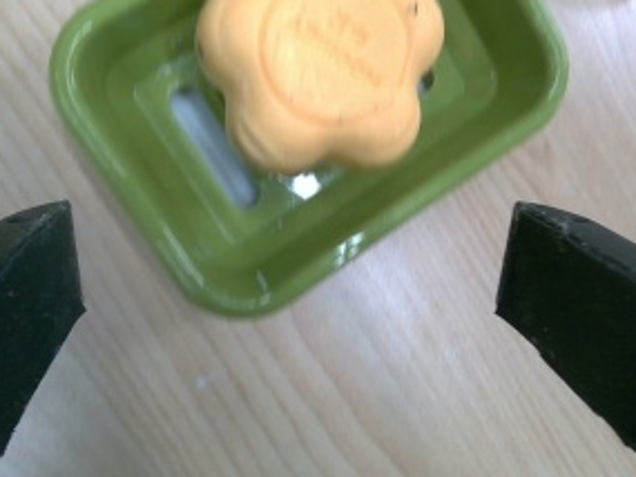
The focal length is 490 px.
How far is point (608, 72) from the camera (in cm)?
17.9
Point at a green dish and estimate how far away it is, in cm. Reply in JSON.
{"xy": [244, 257], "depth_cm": 15.1}
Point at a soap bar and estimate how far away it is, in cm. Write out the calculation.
Location: (320, 30)
Edges: (201, 57), (434, 57)
Size in pixels = 434 - 201 = 233 px
Physical size: about 5.8 cm
Depth = focal length * physical size / size in pixels = 490 * 5.8 / 233 = 12.2 cm
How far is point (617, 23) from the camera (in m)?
0.18
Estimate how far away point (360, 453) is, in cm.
17.2
